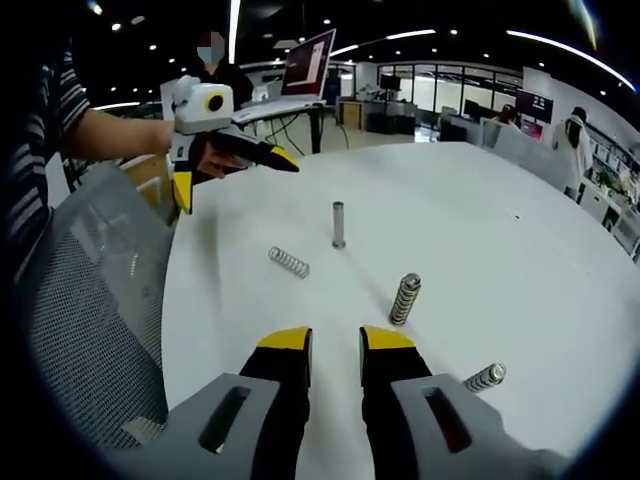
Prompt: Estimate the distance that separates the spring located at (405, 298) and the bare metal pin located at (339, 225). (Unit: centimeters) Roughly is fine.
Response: The actual distance between the spring located at (405, 298) and the bare metal pin located at (339, 225) is close to 12 cm.

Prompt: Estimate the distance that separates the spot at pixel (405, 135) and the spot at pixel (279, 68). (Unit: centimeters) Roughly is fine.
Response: The actual distance between the spot at pixel (405, 135) and the spot at pixel (279, 68) is close to 366 cm.

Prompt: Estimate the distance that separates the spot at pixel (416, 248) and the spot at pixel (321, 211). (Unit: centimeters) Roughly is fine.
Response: The actual distance between the spot at pixel (416, 248) and the spot at pixel (321, 211) is close to 15 cm.

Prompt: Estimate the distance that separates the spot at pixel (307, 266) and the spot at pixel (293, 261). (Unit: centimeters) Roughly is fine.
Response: The actual distance between the spot at pixel (307, 266) and the spot at pixel (293, 261) is close to 2 cm.

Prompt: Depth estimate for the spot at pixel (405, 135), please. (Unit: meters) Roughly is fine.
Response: In this image, the depth of the spot at pixel (405, 135) is roughly 4.38 m.

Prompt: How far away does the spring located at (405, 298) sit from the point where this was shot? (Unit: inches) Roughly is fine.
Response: The range from the camera to the spring located at (405, 298) is 6 in.

